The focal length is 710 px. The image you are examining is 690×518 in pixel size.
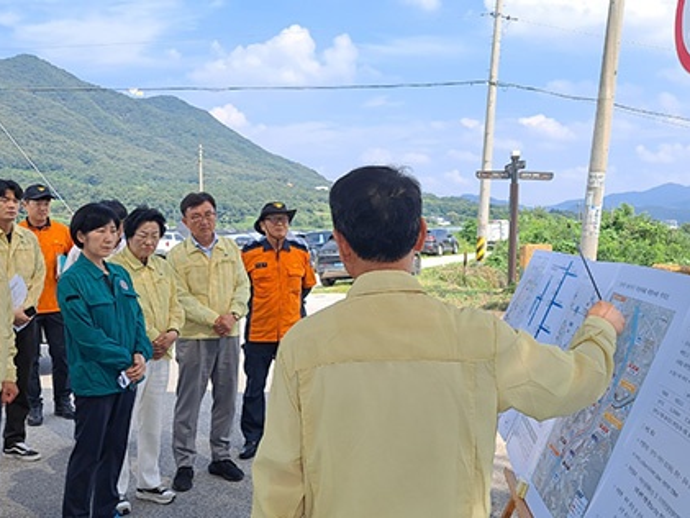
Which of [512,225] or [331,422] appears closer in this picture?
[331,422]

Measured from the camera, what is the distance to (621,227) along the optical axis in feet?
61.7

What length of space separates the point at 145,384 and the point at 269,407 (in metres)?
2.84

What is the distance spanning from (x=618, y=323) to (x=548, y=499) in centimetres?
67

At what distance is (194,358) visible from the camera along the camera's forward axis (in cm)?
462

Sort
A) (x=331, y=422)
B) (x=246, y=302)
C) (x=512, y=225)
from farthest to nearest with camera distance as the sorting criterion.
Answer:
(x=512, y=225)
(x=246, y=302)
(x=331, y=422)

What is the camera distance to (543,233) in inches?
802

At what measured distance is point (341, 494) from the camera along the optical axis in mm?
1477

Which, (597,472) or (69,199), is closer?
(597,472)

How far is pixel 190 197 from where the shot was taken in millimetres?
4597

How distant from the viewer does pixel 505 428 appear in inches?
115

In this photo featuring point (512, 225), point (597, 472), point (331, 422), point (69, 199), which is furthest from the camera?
point (69, 199)

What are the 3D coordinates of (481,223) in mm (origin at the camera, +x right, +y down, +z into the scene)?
(3938, -1017, 20402)

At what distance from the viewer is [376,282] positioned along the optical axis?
58.9 inches

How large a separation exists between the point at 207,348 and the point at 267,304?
1.76 feet

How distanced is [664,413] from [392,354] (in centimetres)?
68

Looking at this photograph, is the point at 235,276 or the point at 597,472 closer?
the point at 597,472

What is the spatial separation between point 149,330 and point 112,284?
2.04 feet

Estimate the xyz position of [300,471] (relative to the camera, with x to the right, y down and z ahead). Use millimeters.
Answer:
(-95, 455, 1520)

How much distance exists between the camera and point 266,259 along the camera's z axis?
197 inches

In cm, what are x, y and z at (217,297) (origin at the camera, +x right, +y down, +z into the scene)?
(-84, 25, 466)

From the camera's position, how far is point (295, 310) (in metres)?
5.00

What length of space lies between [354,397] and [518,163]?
1209 cm
